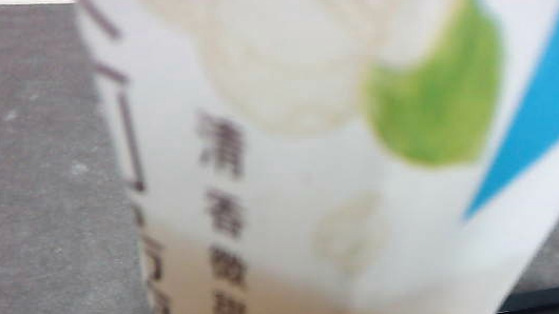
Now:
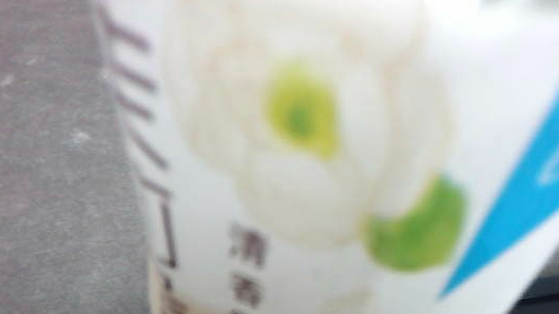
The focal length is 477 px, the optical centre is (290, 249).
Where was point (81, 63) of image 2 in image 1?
[80, 98]
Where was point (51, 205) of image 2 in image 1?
[51, 233]
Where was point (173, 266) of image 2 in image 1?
moved
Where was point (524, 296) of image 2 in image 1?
out of view
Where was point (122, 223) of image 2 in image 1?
[116, 249]
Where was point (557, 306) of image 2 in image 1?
out of view
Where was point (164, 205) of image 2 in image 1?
moved
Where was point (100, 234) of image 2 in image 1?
[96, 259]
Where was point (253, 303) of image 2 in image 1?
moved
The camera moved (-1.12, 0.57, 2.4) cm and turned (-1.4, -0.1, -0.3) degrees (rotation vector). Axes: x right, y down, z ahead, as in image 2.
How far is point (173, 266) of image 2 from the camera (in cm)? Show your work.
Match in image 1: it moved, so can't triangulate
Estimated depth ~ 6.1 cm
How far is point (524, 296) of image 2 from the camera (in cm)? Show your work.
Match in image 1: out of view, so can't triangulate
Estimated depth ~ 21.9 cm
